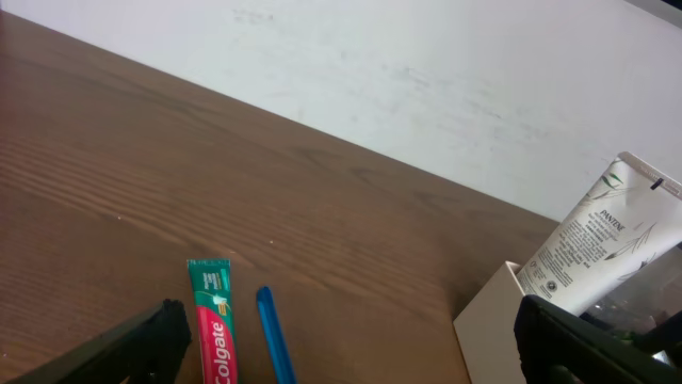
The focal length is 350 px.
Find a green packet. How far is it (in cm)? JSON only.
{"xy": [209, 271], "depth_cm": 27.3}
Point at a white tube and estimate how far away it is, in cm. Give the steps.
Position in the image: (621, 228)
Edge pixels: (571, 212), (638, 269)
Span in the image = √((638 - 571)² + (269 - 212)²) = 88 px
True span ≈ 5.7 cm
Distance from the camera = focal length · true span / span in the image = 350 · 5.7 / 88 = 22.7 cm
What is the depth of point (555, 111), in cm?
57.0
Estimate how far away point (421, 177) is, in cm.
61.5
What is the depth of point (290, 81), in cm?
56.2
